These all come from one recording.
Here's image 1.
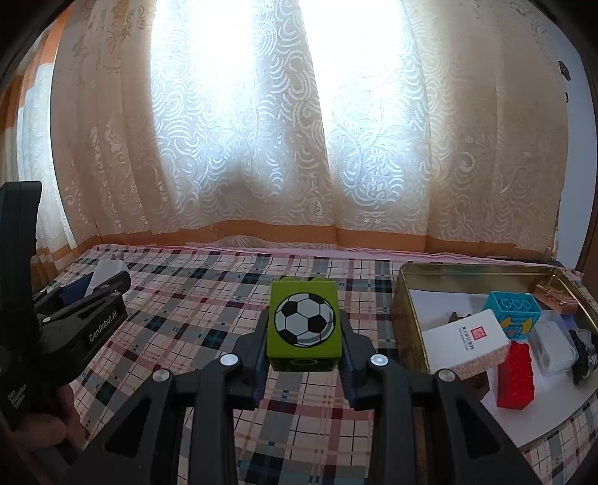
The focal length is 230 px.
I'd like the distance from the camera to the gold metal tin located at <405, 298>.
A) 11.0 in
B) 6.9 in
B) 6.9 in
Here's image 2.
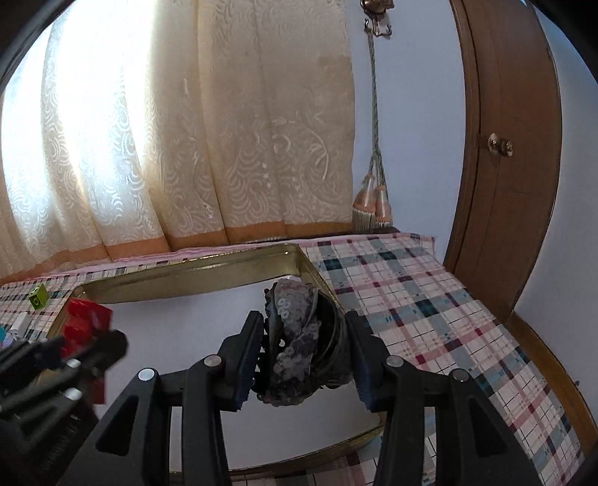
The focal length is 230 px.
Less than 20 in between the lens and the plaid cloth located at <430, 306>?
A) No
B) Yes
B) Yes
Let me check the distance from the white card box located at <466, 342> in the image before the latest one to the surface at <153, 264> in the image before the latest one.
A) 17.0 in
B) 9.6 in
A) 17.0 in
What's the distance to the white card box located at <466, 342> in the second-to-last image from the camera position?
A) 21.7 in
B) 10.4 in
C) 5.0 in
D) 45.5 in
C) 5.0 in
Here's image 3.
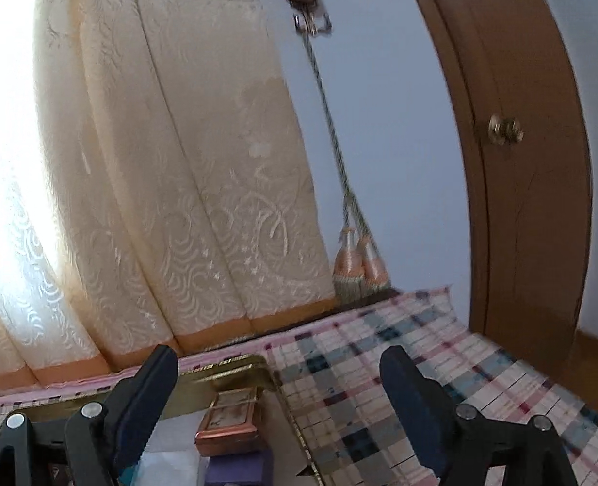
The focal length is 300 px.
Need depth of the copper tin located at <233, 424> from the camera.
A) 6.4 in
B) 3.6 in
A) 6.4 in
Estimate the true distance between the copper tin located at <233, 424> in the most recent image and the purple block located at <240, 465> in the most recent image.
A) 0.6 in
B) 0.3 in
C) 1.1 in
C) 1.1 in
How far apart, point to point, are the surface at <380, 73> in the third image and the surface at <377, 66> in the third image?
0.5 in
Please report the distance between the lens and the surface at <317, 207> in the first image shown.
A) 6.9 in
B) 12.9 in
B) 12.9 in
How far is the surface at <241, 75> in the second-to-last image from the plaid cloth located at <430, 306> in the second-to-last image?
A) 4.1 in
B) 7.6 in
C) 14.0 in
C) 14.0 in
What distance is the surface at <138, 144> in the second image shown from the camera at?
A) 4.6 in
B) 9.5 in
B) 9.5 in
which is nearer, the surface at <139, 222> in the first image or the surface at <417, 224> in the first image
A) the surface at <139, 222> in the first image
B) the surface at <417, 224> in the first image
B) the surface at <417, 224> in the first image
